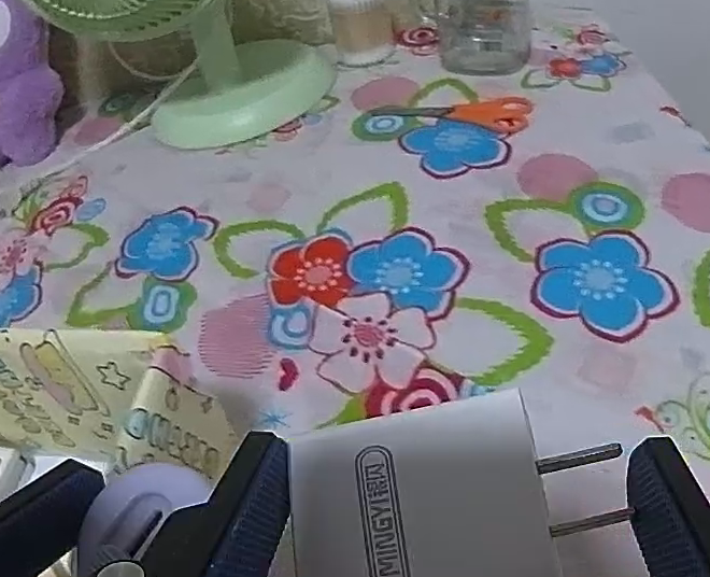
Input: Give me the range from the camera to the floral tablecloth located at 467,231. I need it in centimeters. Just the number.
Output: 39.6
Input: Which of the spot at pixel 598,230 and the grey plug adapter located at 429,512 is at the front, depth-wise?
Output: grey plug adapter located at 429,512
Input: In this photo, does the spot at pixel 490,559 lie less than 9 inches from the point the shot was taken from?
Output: yes
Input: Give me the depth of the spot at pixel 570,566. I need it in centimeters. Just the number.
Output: 23.9
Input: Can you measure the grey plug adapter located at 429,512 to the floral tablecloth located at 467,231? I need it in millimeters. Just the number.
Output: 304
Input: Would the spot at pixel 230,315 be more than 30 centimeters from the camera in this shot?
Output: yes
